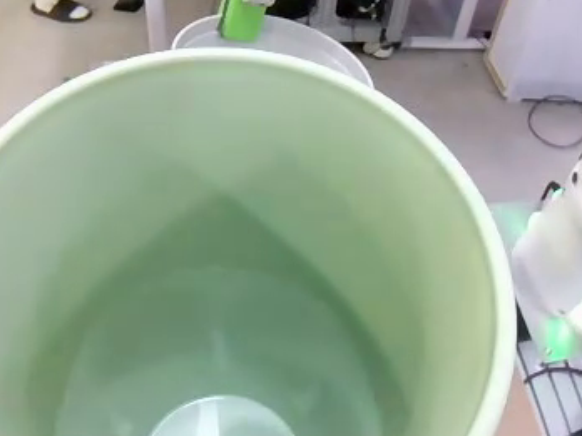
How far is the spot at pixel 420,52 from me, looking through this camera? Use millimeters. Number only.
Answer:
2319
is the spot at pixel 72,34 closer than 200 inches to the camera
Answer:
yes
